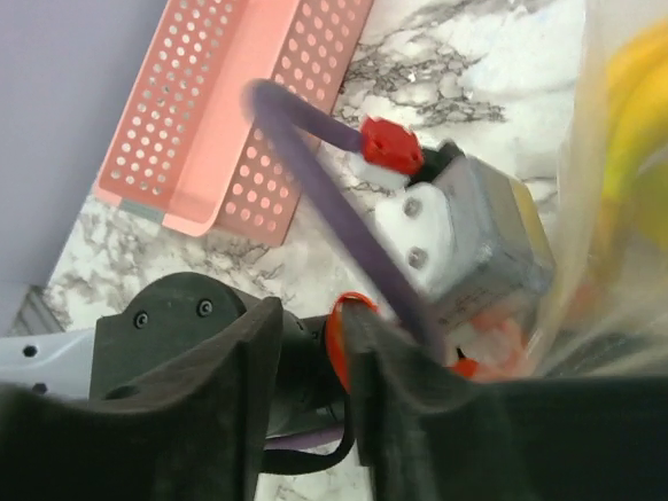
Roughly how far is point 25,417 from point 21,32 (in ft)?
2.333

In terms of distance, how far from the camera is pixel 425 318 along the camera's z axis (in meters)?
0.125

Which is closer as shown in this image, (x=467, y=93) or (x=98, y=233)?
(x=467, y=93)

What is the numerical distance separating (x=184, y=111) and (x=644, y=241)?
447 millimetres

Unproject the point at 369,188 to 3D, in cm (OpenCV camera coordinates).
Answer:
(2.7, -4.8, 35.5)

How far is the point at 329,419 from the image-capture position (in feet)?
0.656

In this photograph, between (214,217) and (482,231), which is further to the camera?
(214,217)

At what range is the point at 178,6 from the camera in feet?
1.520

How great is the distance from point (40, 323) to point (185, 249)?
0.321 m

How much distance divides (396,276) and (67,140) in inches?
26.69

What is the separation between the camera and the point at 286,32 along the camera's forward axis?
0.331 m

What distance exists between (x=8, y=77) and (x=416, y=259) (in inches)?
26.11

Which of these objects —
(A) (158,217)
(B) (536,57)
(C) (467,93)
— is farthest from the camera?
(A) (158,217)

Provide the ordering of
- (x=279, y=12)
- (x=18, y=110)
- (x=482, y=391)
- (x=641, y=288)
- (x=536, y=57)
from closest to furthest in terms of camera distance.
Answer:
1. (x=482, y=391)
2. (x=641, y=288)
3. (x=536, y=57)
4. (x=279, y=12)
5. (x=18, y=110)

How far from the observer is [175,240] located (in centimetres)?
49.0

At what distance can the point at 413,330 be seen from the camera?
124 millimetres

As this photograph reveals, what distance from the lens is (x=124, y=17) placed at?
63.5cm

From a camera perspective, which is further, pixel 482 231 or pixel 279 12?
pixel 279 12

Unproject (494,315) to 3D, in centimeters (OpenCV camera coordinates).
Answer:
(5.0, 2.0, 14.1)

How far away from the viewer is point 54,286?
0.636 metres

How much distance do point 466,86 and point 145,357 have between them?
11.18 inches

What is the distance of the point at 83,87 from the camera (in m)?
0.631

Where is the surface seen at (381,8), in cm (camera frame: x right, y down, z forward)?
(4.2, -21.4, 39.8)
